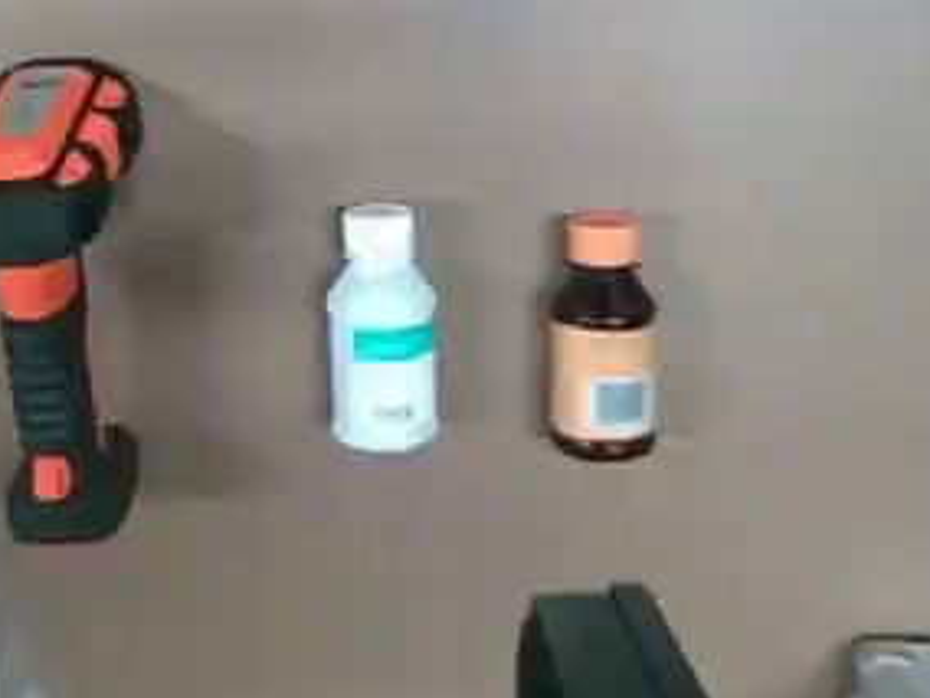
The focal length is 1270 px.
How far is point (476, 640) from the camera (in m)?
0.596
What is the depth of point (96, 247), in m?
0.565
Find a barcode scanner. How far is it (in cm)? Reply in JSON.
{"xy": [34, 172], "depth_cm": 45.6}
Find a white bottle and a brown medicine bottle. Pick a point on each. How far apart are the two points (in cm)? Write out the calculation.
White bottle: pixel (381, 303), depth: about 52.2 cm
Brown medicine bottle: pixel (600, 417), depth: about 52.1 cm
Difference across the image: about 10.2 cm
Depth difference = 52.2 - 52.1 = 0.1 cm
Straight-line distance = sqrt(difference across the image^2 + depth difference^2) = sqrt(10.2^2 + 0.1^2) = 10.2 cm
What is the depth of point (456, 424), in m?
0.571
